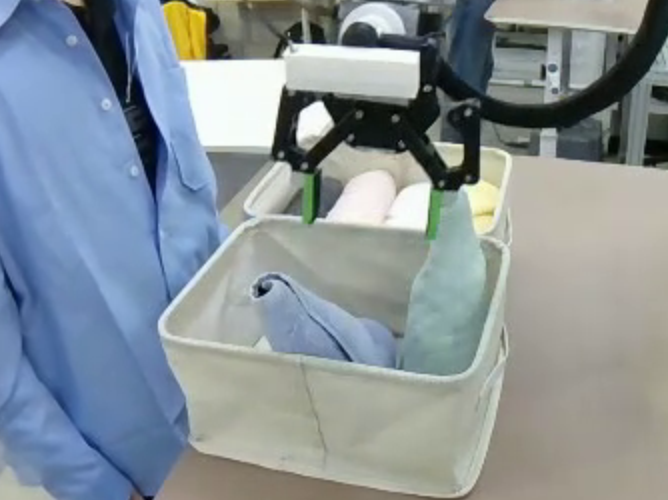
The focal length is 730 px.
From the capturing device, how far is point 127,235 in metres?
0.777

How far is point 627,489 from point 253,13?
408.4cm

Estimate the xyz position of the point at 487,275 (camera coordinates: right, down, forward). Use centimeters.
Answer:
(14.3, 2.3, 66.7)

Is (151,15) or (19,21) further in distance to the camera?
(151,15)

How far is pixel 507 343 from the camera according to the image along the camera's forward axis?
77.0cm

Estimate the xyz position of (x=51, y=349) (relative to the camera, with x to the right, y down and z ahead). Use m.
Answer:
(-0.314, 0.103, 0.755)

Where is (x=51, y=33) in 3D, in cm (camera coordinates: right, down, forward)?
(-28.5, -21.8, 66.8)

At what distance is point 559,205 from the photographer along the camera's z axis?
1.032m

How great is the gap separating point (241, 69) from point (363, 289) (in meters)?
1.208

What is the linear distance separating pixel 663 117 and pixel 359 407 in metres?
2.996

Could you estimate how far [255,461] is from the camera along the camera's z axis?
652 millimetres

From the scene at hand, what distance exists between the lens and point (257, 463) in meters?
0.650

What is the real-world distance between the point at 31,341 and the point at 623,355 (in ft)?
2.141

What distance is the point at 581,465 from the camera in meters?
0.613

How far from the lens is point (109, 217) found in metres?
0.754

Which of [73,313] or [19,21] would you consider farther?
[73,313]

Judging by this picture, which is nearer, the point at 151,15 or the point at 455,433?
the point at 455,433

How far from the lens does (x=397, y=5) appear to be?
423mm

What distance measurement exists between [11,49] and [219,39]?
12.845 feet

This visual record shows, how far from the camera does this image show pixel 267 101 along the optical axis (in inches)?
61.73

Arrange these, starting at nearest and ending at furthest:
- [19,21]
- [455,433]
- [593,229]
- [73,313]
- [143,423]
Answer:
[455,433]
[19,21]
[73,313]
[143,423]
[593,229]

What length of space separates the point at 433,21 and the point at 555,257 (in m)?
0.540

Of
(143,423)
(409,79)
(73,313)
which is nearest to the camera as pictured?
(409,79)
